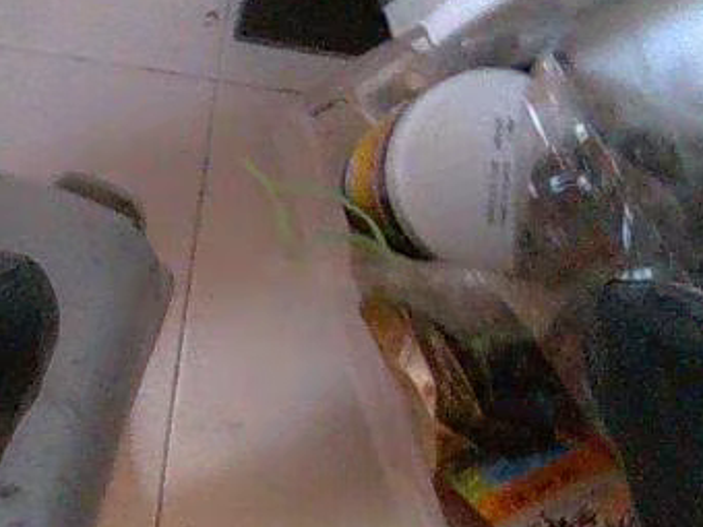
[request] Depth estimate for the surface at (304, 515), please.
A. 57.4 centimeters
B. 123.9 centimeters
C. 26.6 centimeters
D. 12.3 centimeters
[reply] A. 57.4 centimeters
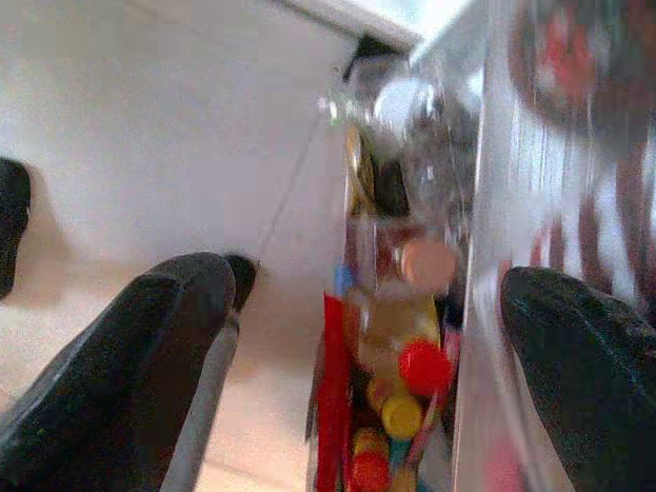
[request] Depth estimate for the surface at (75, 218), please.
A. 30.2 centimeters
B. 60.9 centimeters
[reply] B. 60.9 centimeters
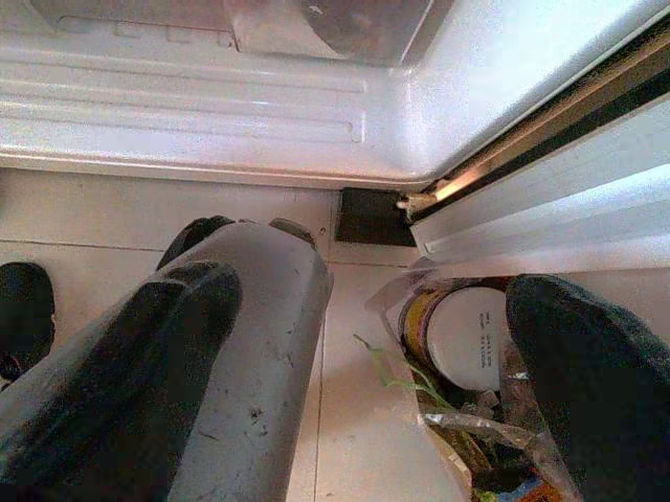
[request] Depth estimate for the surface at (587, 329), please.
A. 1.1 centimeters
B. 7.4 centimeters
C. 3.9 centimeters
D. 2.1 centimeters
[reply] B. 7.4 centimeters
